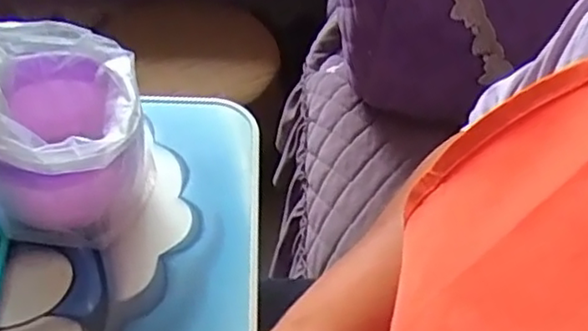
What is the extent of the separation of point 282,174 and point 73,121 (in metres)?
0.312

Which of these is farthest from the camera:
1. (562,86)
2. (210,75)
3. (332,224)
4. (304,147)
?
(210,75)

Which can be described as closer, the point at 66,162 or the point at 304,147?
the point at 66,162

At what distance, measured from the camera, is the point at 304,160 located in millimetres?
694

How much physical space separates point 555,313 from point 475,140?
0.080 m

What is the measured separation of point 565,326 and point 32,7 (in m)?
1.092

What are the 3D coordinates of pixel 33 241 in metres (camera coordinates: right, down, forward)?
(-0.179, 0.052, 0.459)

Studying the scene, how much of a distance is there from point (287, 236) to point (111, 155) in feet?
1.077

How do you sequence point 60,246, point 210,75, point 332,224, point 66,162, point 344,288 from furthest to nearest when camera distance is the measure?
1. point 210,75
2. point 332,224
3. point 60,246
4. point 66,162
5. point 344,288

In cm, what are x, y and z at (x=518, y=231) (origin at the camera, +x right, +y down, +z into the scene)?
(7.2, 2.1, 21.0)

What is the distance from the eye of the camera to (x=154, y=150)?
0.525 meters

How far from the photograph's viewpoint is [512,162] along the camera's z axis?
229 mm

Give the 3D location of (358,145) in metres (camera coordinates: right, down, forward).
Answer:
(0.064, -0.019, 0.645)

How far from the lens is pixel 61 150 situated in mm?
386

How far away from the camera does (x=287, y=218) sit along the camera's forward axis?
0.703 metres

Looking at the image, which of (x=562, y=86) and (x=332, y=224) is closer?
(x=562, y=86)

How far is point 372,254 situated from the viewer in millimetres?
330

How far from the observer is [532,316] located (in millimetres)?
192

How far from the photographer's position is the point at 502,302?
0.660 feet

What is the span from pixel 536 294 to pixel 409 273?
71 millimetres

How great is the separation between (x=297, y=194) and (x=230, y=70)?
1.037 feet

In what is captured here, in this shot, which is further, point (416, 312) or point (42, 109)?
point (42, 109)

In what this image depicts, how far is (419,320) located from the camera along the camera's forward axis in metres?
0.231
